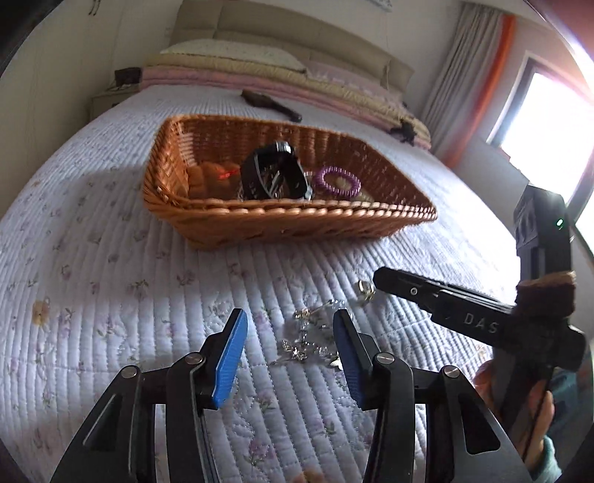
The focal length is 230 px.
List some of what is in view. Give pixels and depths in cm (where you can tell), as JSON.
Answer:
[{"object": "black watch", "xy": [275, 175], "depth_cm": 20.3}, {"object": "purple coil band", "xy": [336, 180]}, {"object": "woven basket", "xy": [297, 214], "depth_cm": 13.7}, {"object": "tangled silver chain", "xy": [308, 342]}, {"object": "bright window", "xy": [545, 122]}]

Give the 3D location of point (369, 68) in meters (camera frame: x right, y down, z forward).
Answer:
(0.606, -1.442, 1.265)

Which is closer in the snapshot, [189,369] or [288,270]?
[189,369]

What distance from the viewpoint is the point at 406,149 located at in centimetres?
89.8

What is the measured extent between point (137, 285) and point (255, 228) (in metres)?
0.093

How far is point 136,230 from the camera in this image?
16.0 centimetres

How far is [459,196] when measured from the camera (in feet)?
2.176

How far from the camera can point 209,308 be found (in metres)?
0.141

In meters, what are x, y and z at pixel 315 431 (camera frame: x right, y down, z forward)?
(0.013, 0.103, 0.104)

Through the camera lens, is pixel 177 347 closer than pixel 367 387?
No

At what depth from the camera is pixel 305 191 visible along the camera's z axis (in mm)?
194

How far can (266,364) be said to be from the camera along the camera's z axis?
0.127 m

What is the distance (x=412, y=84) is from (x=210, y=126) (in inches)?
90.61

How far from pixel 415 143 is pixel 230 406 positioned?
155.8 cm

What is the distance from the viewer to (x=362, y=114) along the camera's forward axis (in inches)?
40.59

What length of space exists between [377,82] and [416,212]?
6.116 feet

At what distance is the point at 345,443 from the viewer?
0.101m

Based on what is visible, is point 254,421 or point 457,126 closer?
point 254,421
